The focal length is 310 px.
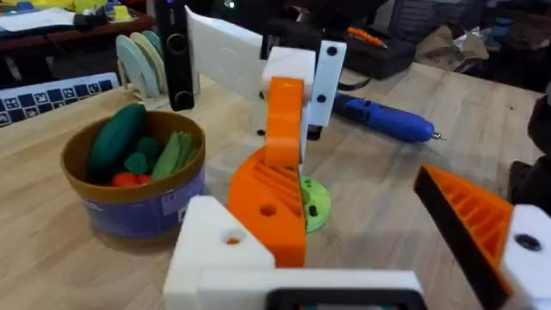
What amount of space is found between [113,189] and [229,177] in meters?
0.192

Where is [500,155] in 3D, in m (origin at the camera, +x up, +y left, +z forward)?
(0.005, -0.384, 0.529)

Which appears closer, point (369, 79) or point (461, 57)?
point (369, 79)

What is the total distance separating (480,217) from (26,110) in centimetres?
161.3

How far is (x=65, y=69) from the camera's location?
1.363m

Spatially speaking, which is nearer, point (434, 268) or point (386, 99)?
point (434, 268)

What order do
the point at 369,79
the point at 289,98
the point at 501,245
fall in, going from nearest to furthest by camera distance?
the point at 501,245 < the point at 289,98 < the point at 369,79

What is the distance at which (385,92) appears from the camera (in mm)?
707

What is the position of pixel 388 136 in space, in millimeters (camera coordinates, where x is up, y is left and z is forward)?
(38, -204, 553)

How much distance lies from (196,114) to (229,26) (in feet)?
1.011

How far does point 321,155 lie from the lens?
495mm

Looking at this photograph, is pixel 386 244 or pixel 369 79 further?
pixel 369 79

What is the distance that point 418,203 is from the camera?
421 mm

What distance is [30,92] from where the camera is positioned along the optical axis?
1285 millimetres

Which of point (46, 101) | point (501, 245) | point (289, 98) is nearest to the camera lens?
point (501, 245)

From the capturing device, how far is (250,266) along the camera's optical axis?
0.091 m

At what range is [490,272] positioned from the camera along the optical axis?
10.7 cm

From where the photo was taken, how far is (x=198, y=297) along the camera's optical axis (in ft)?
0.282

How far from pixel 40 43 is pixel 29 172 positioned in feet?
3.382

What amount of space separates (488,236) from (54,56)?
1645 millimetres

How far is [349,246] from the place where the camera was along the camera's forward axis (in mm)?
356

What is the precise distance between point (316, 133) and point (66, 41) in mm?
1361

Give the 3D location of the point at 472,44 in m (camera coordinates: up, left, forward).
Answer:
(0.511, -0.895, 1.408)
